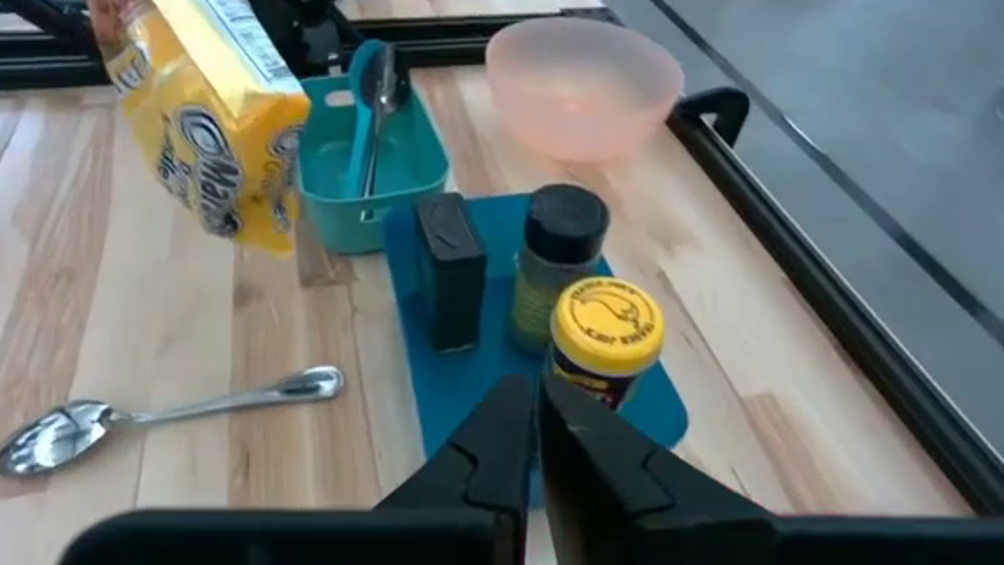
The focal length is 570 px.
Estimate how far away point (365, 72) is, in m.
0.441
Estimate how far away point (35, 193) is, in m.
0.429
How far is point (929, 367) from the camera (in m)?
1.529
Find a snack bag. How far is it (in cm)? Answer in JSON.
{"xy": [207, 85], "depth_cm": 17.8}
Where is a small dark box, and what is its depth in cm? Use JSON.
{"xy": [450, 251], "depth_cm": 30.7}
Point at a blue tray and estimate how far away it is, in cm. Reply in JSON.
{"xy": [457, 376], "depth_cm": 35.5}
